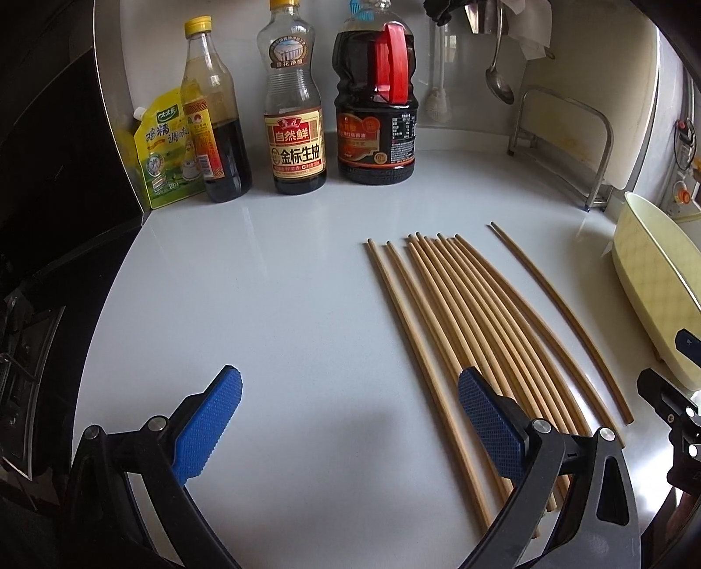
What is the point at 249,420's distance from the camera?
0.135 m

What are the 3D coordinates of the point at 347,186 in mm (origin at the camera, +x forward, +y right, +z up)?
(311, -4, 130)

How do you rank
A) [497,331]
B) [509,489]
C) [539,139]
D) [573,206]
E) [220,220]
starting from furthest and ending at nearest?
[539,139]
[573,206]
[220,220]
[497,331]
[509,489]

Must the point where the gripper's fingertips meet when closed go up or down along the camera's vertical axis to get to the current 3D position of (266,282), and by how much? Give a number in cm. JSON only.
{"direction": "up", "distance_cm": 4.3}

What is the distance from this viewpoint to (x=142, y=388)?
0.143 meters

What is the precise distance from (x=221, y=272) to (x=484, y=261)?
0.228 meters

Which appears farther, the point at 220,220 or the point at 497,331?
the point at 220,220

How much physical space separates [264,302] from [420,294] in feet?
0.374

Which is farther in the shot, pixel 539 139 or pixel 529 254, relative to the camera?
pixel 539 139

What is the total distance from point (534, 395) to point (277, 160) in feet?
1.047

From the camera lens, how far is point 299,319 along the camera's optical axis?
182mm

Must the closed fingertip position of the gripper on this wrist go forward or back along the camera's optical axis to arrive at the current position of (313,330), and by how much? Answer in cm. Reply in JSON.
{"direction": "forward", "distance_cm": 4.5}

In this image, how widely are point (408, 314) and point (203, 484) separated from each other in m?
0.168

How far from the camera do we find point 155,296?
0.201 meters

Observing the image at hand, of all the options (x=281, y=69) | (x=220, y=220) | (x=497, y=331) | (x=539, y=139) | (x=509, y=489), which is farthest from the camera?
(x=539, y=139)

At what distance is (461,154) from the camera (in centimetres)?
39.9

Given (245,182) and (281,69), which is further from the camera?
(245,182)

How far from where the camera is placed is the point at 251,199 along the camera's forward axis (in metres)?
0.302

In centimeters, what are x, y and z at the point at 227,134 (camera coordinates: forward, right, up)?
(24.7, -14.2, 18.3)

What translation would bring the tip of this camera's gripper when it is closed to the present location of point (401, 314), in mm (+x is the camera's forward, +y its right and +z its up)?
(49, 35, 20)

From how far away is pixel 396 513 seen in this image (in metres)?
0.099

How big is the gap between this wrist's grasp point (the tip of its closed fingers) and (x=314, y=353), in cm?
4.0

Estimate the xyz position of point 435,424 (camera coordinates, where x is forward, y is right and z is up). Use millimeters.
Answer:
(131, 47, -73)

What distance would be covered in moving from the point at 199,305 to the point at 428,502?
0.685 ft

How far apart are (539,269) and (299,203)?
26.1 centimetres

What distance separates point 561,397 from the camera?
127 mm

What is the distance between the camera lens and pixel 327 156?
1.259ft
